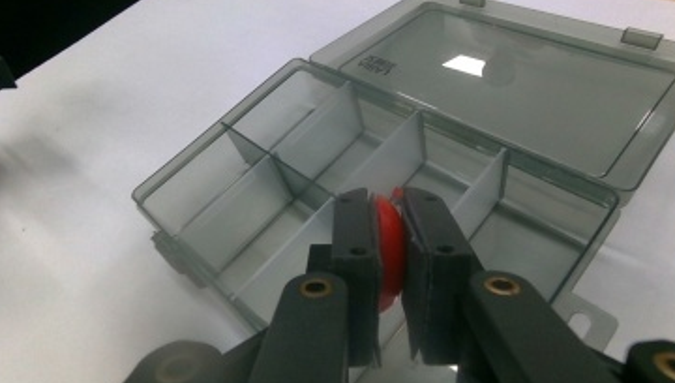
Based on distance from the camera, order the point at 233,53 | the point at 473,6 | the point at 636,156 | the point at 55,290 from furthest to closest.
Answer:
1. the point at 233,53
2. the point at 473,6
3. the point at 55,290
4. the point at 636,156

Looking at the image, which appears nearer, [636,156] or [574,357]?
[574,357]

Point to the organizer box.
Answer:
(357, 153)

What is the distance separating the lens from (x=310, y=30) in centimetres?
34.8

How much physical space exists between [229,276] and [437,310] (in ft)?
0.552

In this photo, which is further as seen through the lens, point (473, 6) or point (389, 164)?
point (473, 6)

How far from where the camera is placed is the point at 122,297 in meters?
0.235

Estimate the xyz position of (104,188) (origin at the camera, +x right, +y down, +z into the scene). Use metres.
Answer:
(-0.167, -0.002, 0.295)

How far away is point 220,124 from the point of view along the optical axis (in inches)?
9.46

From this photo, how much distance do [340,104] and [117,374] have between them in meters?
0.185

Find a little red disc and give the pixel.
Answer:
(387,246)

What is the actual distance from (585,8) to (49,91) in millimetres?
469

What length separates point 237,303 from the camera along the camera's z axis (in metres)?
0.168

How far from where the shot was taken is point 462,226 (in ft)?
0.602

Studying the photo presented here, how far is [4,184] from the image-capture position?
1.083ft

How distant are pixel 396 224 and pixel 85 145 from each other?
1.063 ft

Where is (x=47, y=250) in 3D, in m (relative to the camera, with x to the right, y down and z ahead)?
(-0.192, 0.039, 0.274)

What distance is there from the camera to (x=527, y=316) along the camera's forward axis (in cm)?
6.1

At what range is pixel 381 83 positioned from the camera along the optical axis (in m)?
0.276
